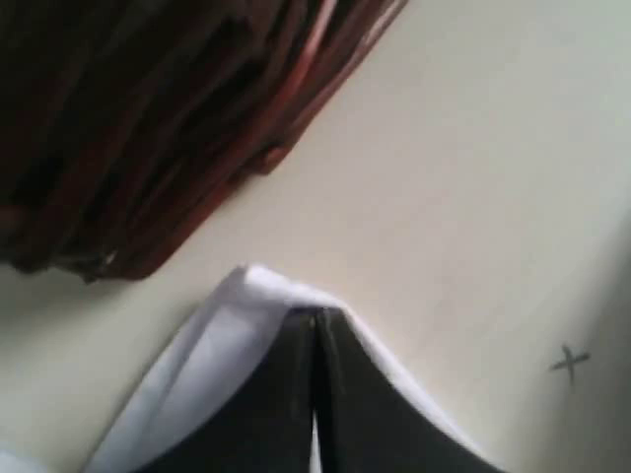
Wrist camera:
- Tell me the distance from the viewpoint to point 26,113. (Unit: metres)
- 0.061 metres from the camera.
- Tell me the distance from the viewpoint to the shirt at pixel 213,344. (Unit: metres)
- 0.130 metres from the camera.
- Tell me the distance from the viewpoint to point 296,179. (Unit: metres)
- 0.137 metres from the camera.
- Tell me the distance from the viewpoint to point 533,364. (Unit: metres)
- 0.124 metres from the camera.
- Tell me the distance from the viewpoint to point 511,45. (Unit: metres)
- 0.135 metres from the camera.
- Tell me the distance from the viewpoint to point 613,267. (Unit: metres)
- 0.125 metres from the camera.
